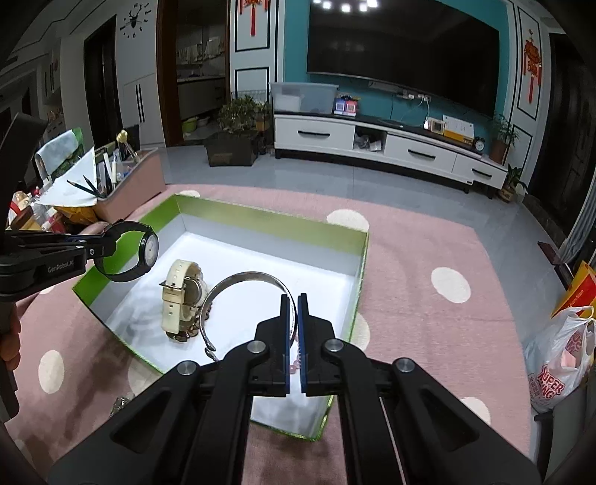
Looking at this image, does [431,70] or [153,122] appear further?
[153,122]

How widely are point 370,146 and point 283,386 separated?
6.022ft

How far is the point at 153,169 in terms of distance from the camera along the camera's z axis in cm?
41.8

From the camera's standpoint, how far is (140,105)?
1895mm

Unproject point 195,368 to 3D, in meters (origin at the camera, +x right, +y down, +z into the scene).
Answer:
(-0.034, 0.043, 0.064)

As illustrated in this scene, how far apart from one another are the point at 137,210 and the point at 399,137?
165.3 cm

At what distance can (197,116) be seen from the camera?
2.81 metres

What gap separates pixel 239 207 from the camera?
0.28 meters

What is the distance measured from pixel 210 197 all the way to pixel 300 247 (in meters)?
0.25

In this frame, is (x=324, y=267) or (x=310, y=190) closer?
(x=324, y=267)

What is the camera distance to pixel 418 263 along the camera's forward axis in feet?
1.00

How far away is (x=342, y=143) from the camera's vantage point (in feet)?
5.14

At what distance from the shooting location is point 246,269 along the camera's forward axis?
0.957ft

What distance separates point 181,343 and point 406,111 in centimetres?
207.4

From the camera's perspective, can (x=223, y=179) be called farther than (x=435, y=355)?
Yes

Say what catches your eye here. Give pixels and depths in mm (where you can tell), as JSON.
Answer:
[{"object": "cream watch", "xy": [175, 295], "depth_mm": 192}, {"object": "thin silver bangle", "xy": [242, 278]}]

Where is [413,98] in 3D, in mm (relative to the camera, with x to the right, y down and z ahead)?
(970, -1173, 1415)

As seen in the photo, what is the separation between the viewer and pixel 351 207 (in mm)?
412
